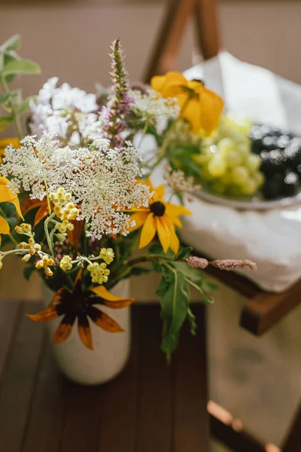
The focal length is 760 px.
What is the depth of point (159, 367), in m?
1.025
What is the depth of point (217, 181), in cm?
123.8
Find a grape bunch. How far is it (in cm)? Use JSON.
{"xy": [230, 160], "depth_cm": 118.4}
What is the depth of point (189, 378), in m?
1.012
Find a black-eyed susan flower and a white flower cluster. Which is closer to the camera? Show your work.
Black-eyed susan flower: pixel (81, 312), depth ≈ 80.3 cm
White flower cluster: pixel (107, 187), depth ≈ 64.0 cm
Depths: 64.0 < 80.3
Answer: white flower cluster
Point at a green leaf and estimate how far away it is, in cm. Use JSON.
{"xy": [172, 306], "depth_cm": 75.7}
